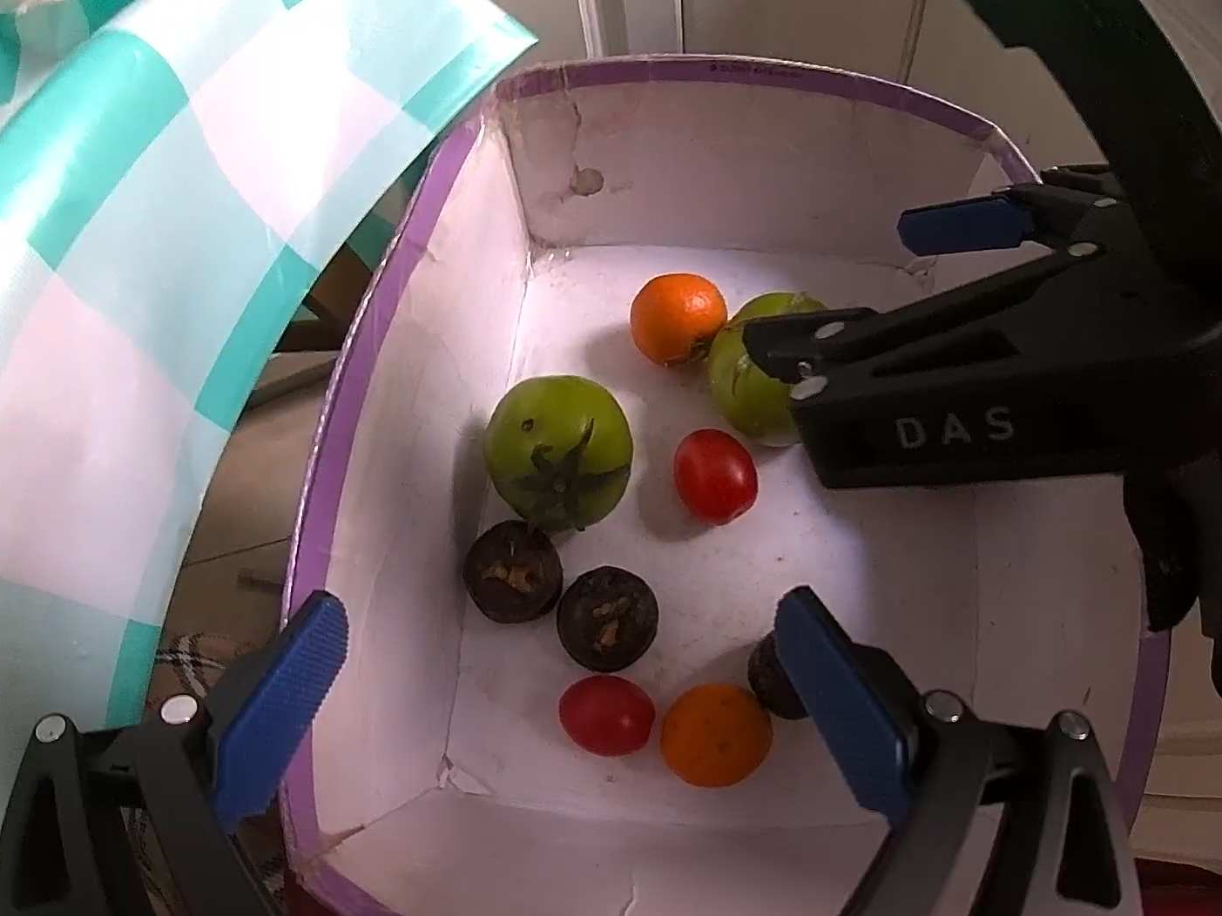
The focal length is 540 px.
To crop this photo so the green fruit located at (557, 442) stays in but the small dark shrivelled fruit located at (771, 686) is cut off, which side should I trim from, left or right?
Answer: Right.
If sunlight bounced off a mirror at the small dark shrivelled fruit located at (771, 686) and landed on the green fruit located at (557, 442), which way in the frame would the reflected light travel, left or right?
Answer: Left.
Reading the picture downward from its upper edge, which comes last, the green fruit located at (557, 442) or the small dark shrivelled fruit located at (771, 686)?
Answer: The small dark shrivelled fruit.
